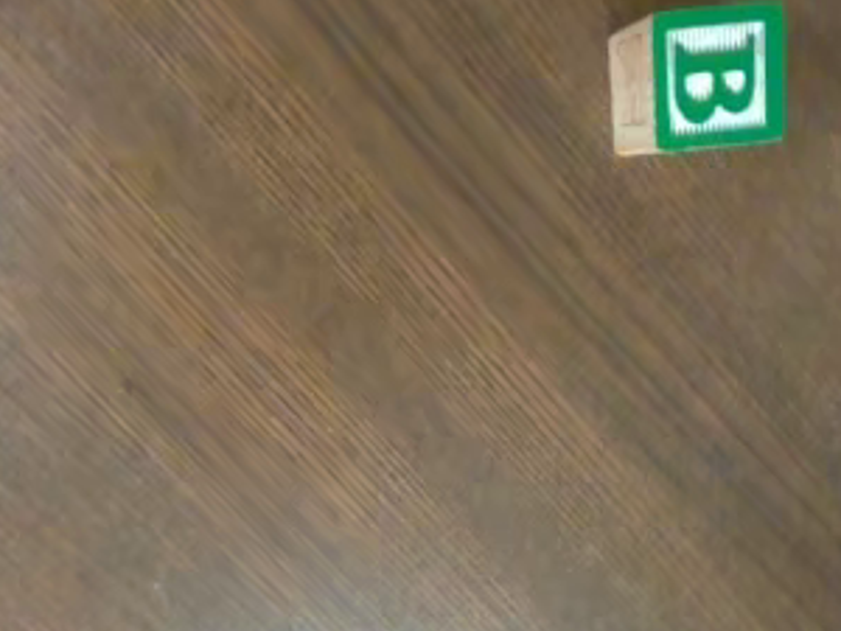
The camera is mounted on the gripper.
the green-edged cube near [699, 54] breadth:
4 cm.
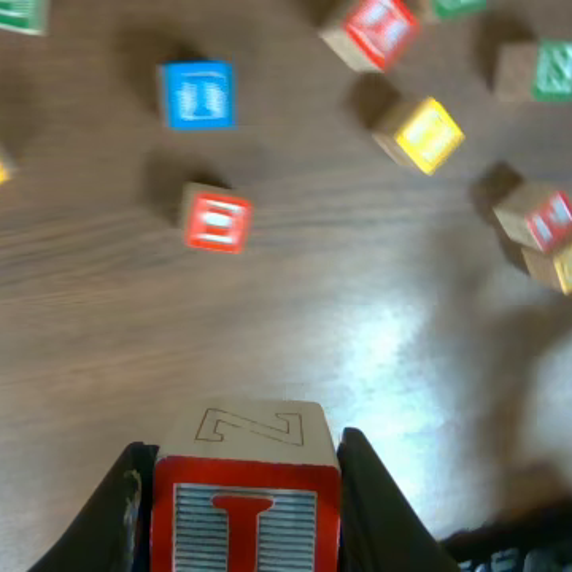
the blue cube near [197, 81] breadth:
4 cm.
